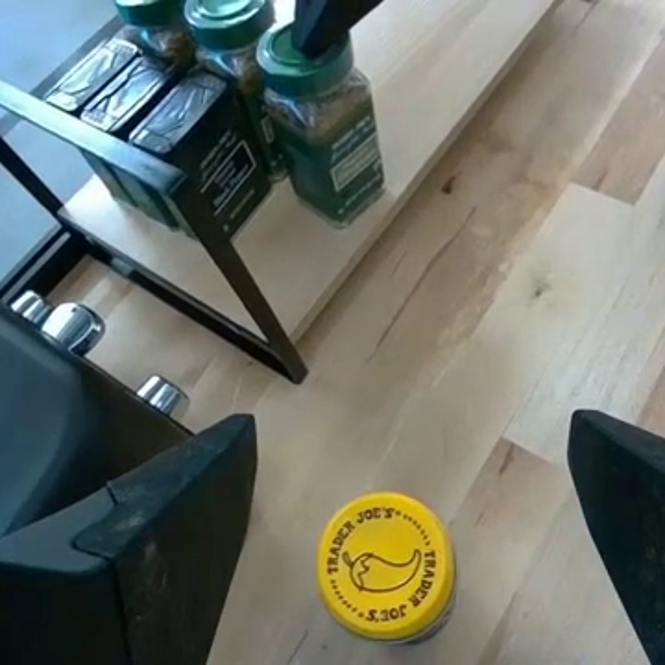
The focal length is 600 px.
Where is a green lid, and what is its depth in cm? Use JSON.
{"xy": [300, 76], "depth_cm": 26.9}
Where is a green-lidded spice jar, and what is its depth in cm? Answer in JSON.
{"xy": [159, 34], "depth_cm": 32.3}
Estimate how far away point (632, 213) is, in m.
0.387
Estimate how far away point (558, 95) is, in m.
0.443
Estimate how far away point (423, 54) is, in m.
0.419
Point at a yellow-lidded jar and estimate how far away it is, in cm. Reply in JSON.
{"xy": [386, 551], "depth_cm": 21.2}
